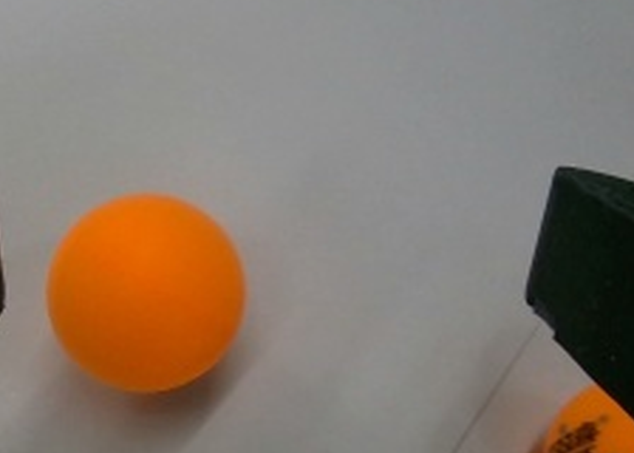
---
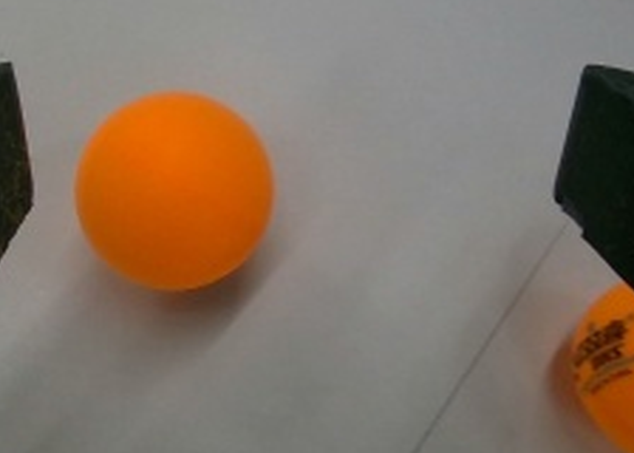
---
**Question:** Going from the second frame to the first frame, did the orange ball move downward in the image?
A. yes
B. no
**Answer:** A. yes

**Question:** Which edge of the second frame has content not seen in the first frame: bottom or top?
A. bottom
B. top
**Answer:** A. bottom

